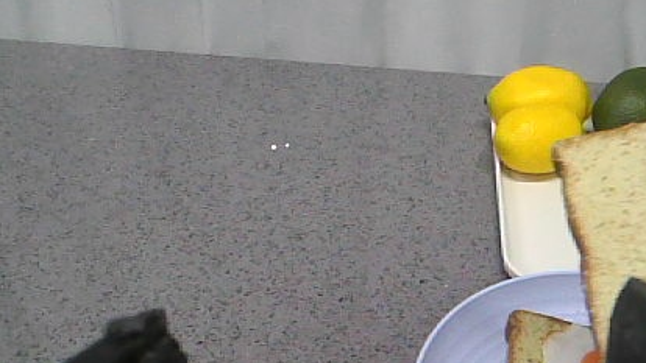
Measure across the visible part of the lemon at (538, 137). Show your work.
True size: about 5.5 cm
Opposite edges: (538, 105), (538, 173)
Size in the image = 173 - 105 = 68 px
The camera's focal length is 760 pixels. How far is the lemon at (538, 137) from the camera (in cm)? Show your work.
Depth = focal length * true size / size in the image = 760 * 5.5 / 68 = 61.5 cm
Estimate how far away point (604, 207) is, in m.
0.282
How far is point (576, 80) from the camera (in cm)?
65.1
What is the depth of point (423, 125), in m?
0.693
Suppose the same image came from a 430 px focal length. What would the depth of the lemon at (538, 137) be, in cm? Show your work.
Depth = focal length * true size / size in the image = 430 * 5.5 / 68 = 34.8 cm
